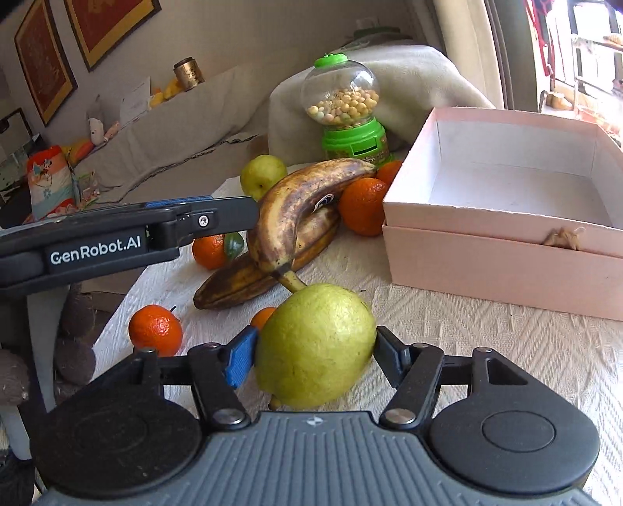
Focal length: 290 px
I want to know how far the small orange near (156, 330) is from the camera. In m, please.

0.194 m

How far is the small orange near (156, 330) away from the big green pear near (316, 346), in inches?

6.0 in

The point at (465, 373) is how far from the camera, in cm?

8.0 cm

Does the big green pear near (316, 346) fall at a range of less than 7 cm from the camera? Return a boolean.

false

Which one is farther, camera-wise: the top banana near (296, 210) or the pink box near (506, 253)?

the top banana

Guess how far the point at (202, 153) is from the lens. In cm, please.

97.1 cm

